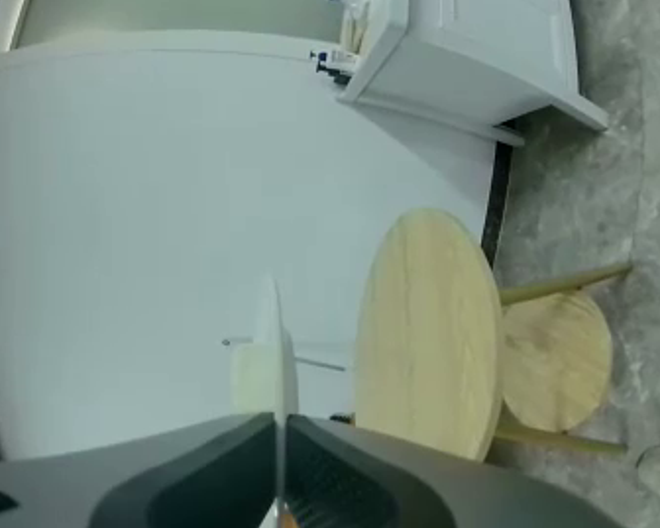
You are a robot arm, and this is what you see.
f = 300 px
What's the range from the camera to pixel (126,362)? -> ~108.6 centimeters
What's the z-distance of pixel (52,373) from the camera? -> ~103.3 centimeters
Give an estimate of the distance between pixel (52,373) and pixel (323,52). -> ~184.2 centimeters
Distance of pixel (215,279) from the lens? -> ~108.9 centimeters
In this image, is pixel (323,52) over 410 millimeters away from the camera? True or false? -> True
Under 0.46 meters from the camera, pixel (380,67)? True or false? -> False
